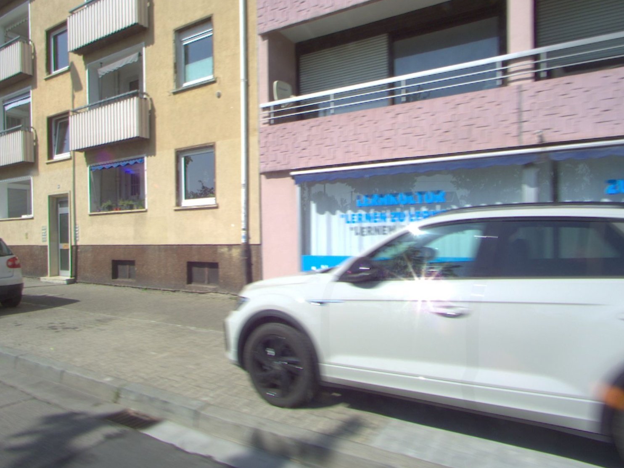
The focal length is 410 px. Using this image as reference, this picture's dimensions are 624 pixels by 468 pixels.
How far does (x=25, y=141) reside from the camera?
12873 millimetres

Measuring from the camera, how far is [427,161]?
6.97 meters

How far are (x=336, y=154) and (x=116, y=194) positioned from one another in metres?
8.32

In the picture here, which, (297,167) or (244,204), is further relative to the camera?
(244,204)

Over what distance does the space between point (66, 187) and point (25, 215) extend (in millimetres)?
3867

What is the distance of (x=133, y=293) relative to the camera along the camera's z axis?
9.86 metres

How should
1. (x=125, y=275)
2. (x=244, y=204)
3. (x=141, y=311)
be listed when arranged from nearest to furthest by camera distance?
(x=141, y=311)
(x=244, y=204)
(x=125, y=275)

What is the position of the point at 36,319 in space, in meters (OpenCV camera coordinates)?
(-4.80, 1.43, 6.93)

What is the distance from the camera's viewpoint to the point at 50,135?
1286 cm

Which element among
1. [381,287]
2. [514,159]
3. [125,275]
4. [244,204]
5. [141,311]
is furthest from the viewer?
[125,275]

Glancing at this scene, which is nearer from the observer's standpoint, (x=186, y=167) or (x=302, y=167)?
(x=302, y=167)

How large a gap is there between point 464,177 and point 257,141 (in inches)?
166

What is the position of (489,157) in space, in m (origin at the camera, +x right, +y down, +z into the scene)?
(2.73, -1.14, 6.56)

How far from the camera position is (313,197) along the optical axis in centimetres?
851

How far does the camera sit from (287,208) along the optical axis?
8.52m

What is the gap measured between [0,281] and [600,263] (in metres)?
9.25

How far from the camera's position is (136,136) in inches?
398

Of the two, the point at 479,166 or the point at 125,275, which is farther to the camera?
the point at 125,275

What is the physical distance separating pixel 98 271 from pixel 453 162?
994 centimetres

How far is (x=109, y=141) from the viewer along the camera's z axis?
421 inches

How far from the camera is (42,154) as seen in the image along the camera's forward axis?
13031 millimetres

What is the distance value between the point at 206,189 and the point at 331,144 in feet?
16.8

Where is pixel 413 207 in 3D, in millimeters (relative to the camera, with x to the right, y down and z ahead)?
(1818, -456, 7574)
